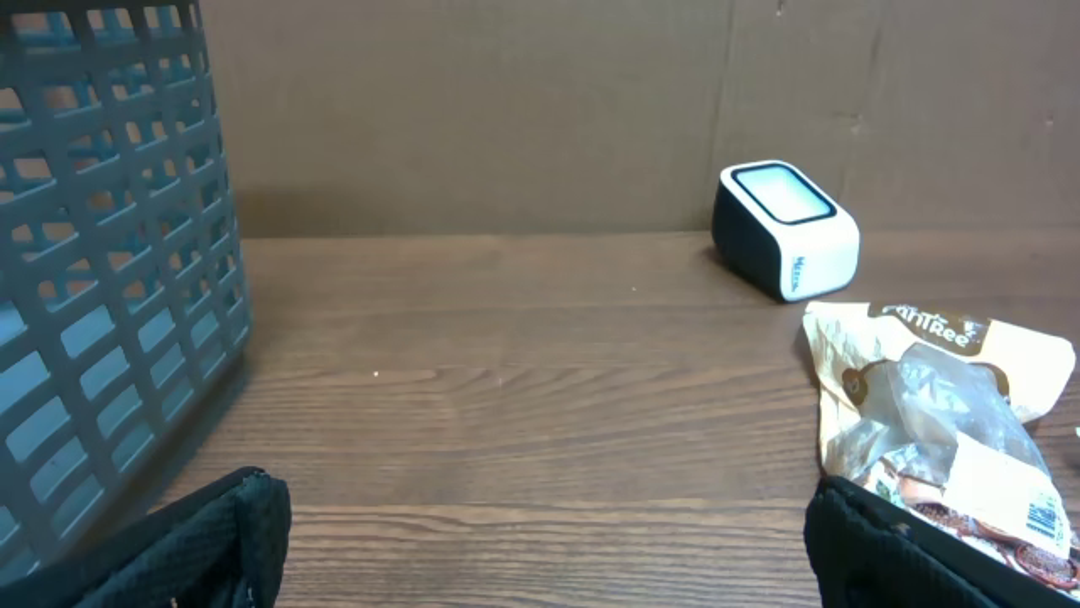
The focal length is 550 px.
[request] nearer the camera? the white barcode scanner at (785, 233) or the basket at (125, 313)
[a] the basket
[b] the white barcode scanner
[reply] [a]
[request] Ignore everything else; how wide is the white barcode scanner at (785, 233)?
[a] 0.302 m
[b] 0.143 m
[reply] [b]
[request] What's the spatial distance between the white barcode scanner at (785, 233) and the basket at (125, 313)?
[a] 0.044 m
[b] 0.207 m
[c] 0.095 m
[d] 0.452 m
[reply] [d]
